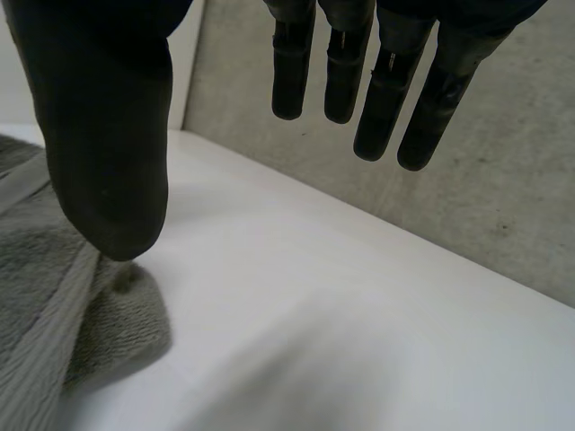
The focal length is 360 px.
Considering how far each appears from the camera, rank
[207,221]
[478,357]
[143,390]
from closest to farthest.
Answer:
[143,390] < [478,357] < [207,221]

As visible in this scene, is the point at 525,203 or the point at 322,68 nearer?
the point at 525,203

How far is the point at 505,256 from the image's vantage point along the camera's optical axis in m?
0.597

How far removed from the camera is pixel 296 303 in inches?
14.27

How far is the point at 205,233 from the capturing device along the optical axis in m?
0.436

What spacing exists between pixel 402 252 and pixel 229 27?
0.648 m

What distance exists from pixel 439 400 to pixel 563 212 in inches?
16.64

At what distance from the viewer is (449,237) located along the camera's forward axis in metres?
0.640

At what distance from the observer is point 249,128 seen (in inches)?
33.26

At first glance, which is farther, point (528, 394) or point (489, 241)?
point (489, 241)

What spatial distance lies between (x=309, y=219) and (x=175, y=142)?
1.299 ft

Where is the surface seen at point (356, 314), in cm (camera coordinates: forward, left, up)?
(37.4, -7.6, -10.8)

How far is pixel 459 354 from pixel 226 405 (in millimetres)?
252

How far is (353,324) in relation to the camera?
1.170 ft

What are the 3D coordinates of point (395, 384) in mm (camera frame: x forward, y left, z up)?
(300, -95, -147)

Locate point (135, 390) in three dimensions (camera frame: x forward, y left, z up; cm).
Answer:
(22.3, 9.5, -11.3)

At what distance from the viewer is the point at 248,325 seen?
311 millimetres

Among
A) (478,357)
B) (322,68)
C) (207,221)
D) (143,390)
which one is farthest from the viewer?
(322,68)

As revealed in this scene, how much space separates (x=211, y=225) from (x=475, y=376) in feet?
1.096

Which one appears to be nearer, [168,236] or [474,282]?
[168,236]

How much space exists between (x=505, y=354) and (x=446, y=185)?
0.324 m

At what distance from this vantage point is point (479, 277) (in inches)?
22.11

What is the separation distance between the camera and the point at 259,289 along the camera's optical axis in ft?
1.195
